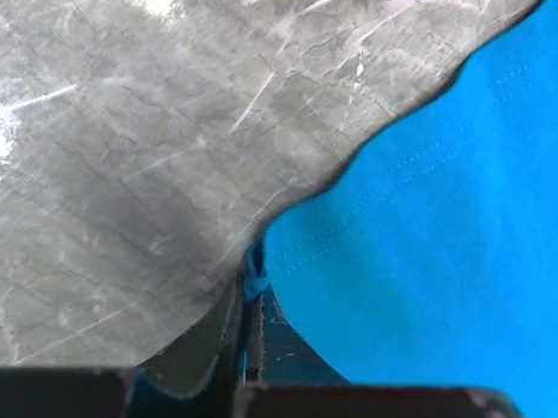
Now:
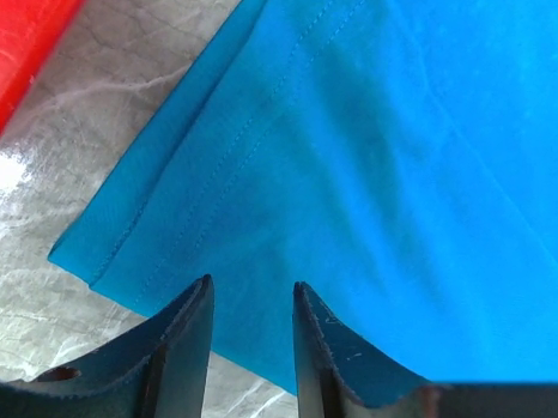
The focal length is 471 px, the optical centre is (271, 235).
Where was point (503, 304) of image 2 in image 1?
out of view
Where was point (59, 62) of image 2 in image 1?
out of view
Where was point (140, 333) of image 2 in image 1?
on the gripper
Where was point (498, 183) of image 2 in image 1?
out of view
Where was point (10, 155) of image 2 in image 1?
out of view
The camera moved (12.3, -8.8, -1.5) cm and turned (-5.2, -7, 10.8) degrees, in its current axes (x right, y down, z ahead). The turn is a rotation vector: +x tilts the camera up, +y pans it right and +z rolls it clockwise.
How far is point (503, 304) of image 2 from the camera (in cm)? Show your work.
In image 1: out of view, so can't triangulate
Depth by eye ~ 21.9 cm
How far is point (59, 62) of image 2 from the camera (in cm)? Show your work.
In image 1: out of view, so can't triangulate
Depth by eye ~ 12.8 cm
